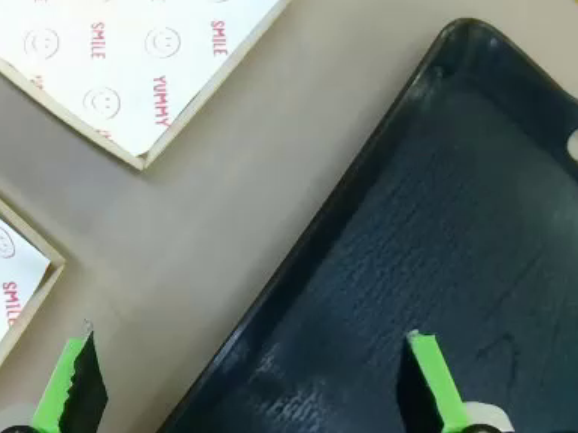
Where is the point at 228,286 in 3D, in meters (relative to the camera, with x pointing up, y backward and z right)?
(-0.033, -0.251, -0.028)

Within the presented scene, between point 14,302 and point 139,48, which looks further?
point 139,48

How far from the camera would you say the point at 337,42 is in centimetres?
28.0

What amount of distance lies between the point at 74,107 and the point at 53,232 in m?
0.061

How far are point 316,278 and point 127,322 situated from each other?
9.0 centimetres

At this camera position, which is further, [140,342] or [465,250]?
[465,250]

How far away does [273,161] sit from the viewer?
26.3cm

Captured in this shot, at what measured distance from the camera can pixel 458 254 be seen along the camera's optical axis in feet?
0.897

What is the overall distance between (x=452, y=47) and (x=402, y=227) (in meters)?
0.100

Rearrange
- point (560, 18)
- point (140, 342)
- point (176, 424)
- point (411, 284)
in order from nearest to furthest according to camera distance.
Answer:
point (176, 424)
point (140, 342)
point (411, 284)
point (560, 18)

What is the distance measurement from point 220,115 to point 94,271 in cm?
9.6

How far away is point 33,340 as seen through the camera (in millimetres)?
229

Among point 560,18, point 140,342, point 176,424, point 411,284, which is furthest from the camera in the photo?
point 560,18

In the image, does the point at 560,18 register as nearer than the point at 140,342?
No

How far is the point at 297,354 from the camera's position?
24.8 cm

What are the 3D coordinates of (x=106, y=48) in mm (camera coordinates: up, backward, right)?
(83, -250, -89)

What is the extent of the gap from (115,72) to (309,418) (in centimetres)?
19.0

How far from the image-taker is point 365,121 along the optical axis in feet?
0.909

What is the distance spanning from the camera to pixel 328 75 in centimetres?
27.6

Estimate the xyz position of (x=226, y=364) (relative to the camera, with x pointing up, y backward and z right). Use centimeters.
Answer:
(-6.4, -23.0, -2.6)

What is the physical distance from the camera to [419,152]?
0.276 metres

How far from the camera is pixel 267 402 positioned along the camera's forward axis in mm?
242

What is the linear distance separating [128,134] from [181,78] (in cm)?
3.8
